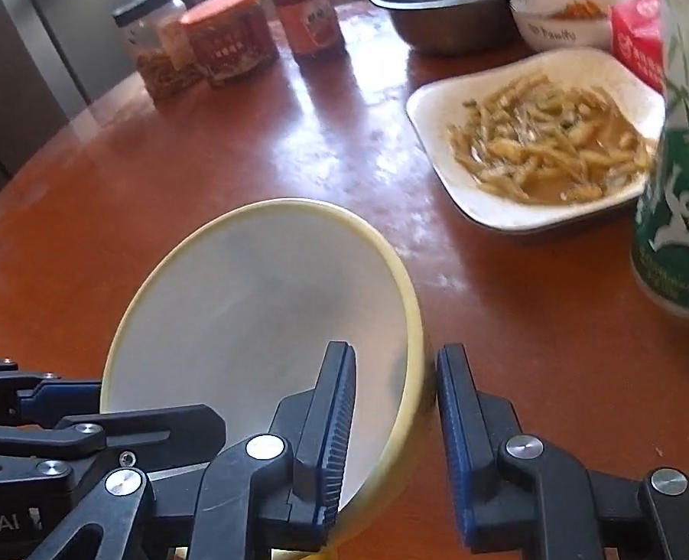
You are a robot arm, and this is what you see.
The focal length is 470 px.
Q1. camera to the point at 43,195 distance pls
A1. About 20.2 inches.

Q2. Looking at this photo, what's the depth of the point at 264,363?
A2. About 6.6 inches.

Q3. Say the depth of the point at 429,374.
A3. About 4.2 inches.

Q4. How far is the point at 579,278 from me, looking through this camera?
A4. About 8.6 inches.

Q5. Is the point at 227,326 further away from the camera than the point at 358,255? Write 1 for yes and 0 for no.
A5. 1

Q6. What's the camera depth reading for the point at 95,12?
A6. About 36.4 inches.

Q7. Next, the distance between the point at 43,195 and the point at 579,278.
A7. About 23.6 inches.

